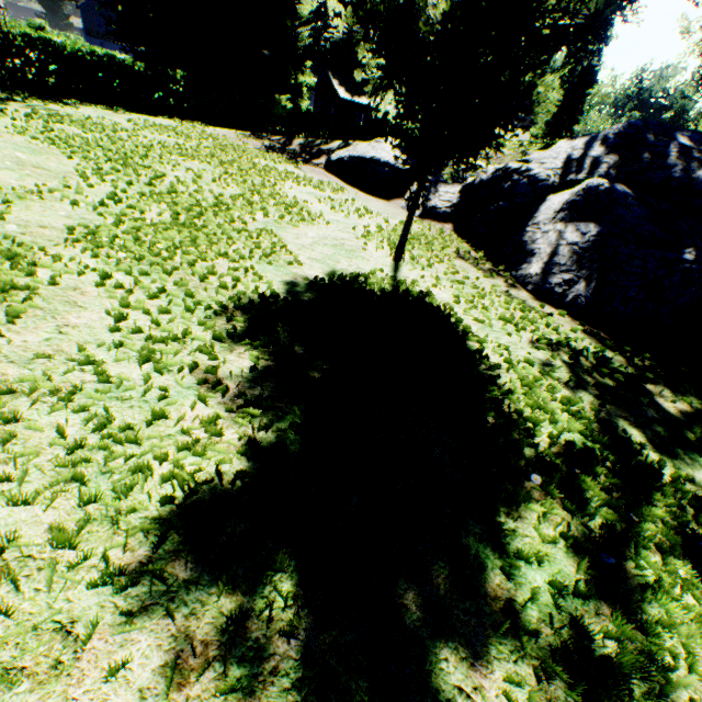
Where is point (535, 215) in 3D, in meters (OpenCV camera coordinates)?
(3.62, -2.65, 6.88)

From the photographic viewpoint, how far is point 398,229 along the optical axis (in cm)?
738

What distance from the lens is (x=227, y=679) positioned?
4.18 feet

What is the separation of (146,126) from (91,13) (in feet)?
295

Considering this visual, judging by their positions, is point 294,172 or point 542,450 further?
point 294,172

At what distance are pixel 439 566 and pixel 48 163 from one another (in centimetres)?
783

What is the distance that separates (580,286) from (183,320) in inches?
225

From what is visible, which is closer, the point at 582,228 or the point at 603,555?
the point at 603,555

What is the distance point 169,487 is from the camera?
6.15 feet

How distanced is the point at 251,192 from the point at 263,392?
19.0ft

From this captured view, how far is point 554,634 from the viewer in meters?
1.72

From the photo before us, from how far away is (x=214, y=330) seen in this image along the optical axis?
9.75 ft

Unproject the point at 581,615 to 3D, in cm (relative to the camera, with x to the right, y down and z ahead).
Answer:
(114, 131, 174)

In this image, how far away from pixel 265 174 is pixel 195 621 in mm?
9370

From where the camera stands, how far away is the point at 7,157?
5.41 meters

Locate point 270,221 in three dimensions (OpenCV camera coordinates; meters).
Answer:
(-1.39, -2.24, 6.05)

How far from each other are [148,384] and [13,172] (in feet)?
17.2

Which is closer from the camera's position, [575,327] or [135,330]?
[135,330]

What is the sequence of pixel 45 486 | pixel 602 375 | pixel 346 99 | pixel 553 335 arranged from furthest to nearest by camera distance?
pixel 346 99 > pixel 553 335 > pixel 602 375 > pixel 45 486

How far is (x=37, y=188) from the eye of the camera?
192 inches

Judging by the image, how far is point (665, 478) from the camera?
113 inches

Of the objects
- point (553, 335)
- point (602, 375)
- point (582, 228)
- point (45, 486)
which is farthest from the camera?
point (582, 228)

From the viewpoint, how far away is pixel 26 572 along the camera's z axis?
4.58ft
